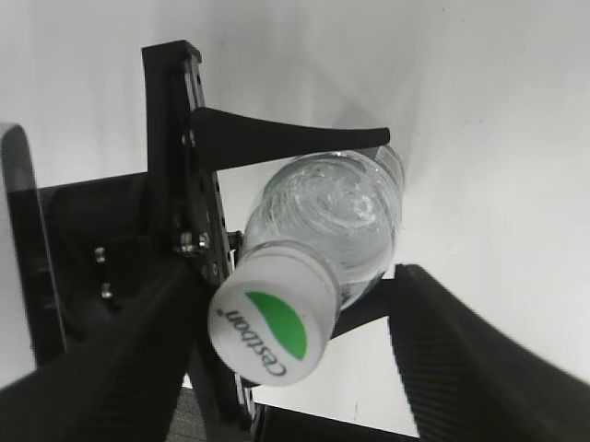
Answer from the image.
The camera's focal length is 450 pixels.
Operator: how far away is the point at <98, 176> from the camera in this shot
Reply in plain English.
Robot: It's 332 mm away.
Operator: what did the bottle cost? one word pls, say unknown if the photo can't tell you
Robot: Unknown
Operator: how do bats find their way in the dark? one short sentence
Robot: Most bats use echolocation, making high-pitched calls and listening for the echoes.
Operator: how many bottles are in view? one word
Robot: One
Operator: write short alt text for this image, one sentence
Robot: A black gripper holds a clear plastic bottle with a white cap over a pale surface.
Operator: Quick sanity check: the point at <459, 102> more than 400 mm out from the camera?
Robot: No.
